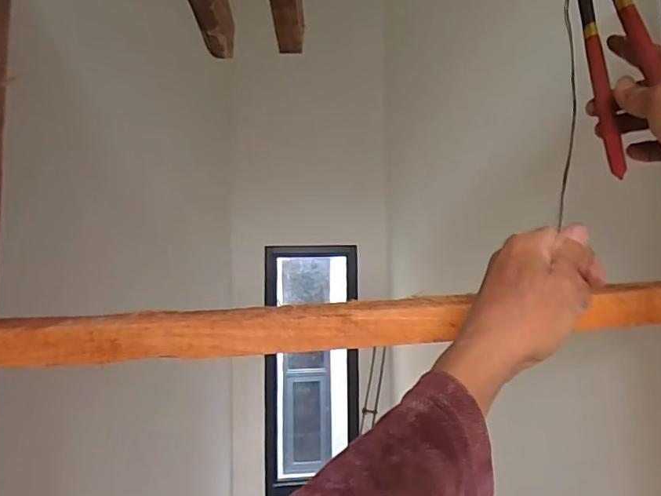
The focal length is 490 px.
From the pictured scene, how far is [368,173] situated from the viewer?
2.597m

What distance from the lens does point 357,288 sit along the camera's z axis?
8.587 feet

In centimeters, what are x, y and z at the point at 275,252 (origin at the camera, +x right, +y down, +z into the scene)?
(-28.3, 2.3, 262.7)

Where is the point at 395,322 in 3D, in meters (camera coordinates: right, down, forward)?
(0.062, 0.069, 0.459)

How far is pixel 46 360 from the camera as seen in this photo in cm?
46.2

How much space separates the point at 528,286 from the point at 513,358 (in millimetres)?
46

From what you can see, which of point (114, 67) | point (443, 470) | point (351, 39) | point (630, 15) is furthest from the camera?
point (351, 39)

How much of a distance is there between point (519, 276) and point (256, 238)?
2314 millimetres

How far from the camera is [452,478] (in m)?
0.248

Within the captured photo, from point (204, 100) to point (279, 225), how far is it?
0.710 metres

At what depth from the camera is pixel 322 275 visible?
8.877 ft

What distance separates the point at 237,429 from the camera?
8.076ft

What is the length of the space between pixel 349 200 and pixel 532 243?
2315mm

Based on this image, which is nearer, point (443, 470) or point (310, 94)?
point (443, 470)

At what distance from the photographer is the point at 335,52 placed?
2.418m

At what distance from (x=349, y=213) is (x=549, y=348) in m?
2.355

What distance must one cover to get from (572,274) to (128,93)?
1937mm

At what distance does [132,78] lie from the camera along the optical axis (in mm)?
1912

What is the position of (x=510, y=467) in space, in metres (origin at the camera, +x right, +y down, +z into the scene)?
(0.428, 0.519, 1.139)

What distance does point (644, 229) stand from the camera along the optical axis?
829 mm

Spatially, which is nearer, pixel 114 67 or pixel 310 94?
pixel 114 67

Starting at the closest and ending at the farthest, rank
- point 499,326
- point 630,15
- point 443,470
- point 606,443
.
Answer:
point 443,470 → point 499,326 → point 630,15 → point 606,443

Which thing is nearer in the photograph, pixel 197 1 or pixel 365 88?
pixel 197 1
